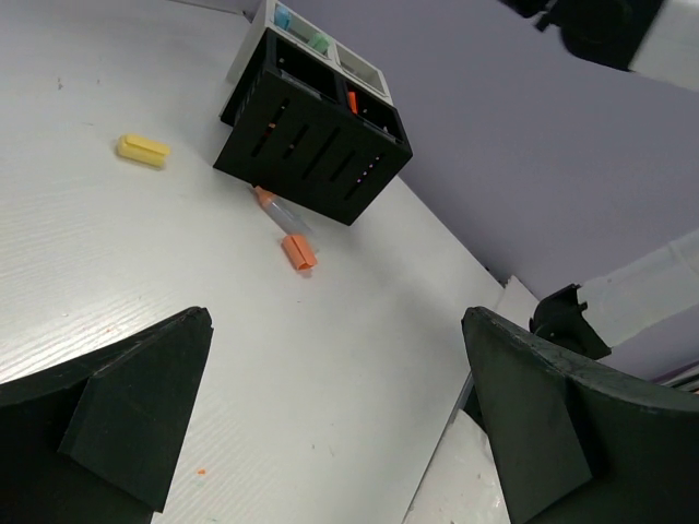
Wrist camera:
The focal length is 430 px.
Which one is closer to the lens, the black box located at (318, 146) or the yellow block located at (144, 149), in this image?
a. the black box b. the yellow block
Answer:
b
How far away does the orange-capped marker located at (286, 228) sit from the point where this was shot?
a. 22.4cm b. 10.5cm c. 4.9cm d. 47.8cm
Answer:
d
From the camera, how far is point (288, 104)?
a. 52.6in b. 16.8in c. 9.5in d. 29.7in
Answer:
b
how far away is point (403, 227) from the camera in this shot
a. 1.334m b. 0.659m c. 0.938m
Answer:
b
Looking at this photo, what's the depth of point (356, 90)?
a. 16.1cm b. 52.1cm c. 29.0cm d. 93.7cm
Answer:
b
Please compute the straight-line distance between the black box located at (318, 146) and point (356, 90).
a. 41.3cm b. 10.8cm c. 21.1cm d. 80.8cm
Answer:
b
